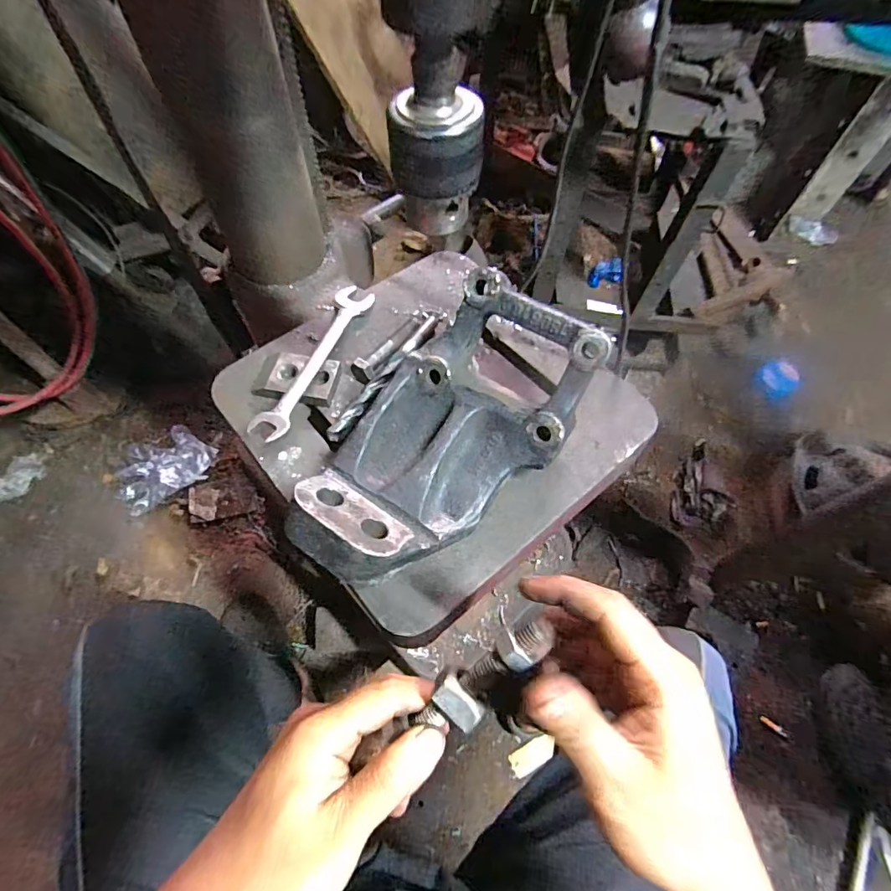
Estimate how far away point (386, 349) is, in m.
0.448
